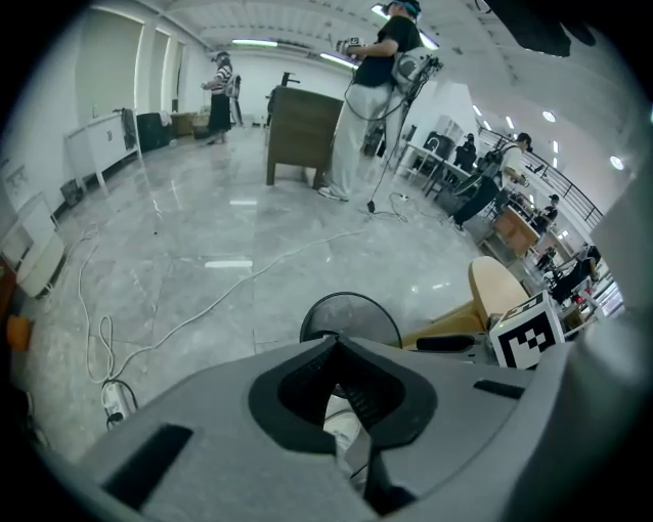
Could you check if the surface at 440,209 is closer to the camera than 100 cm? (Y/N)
N
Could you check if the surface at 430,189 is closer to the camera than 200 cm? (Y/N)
N
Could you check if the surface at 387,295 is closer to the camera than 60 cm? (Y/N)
N
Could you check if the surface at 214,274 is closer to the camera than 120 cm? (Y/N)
Y
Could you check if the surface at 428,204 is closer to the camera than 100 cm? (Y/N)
N
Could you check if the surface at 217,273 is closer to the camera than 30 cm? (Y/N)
N
